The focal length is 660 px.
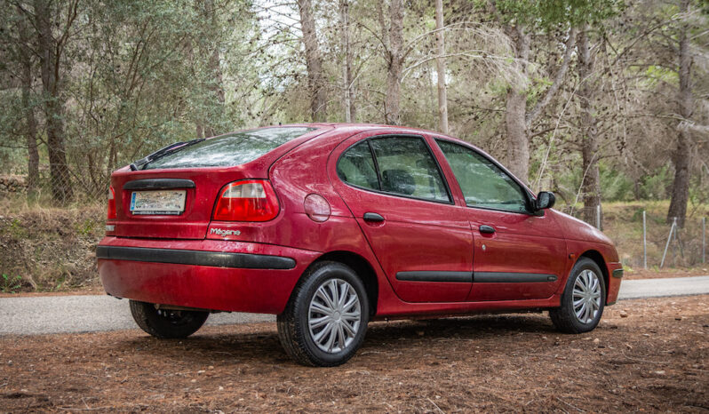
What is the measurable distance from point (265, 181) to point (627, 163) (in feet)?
71.5

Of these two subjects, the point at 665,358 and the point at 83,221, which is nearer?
the point at 665,358

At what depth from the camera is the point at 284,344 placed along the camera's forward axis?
4.23 m

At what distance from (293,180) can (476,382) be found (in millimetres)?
1668

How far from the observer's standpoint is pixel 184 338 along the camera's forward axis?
5527mm

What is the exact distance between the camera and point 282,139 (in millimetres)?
4629

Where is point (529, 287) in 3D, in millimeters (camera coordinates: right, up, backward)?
(1548, -709, -5836)

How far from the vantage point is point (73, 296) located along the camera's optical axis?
844cm

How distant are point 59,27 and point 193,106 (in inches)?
116

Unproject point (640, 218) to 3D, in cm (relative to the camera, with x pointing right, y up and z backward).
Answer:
(1474, -57, -3412)

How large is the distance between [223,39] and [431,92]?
27.3 feet

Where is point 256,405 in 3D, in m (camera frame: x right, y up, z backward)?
(-0.49, -1.00, -3.33)

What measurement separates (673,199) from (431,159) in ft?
94.2

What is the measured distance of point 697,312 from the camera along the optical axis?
805cm

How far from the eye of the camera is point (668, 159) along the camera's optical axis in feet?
101

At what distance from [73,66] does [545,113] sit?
13.6m

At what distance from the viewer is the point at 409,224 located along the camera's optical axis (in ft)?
15.8

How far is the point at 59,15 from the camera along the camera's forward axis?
12.7 meters

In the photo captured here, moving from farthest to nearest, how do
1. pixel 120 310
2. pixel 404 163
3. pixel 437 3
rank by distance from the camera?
1. pixel 437 3
2. pixel 120 310
3. pixel 404 163

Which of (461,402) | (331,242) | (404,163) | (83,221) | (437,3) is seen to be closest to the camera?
(461,402)

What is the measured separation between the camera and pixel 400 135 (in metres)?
5.20

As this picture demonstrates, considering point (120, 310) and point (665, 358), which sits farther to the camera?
point (120, 310)

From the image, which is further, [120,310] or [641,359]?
[120,310]
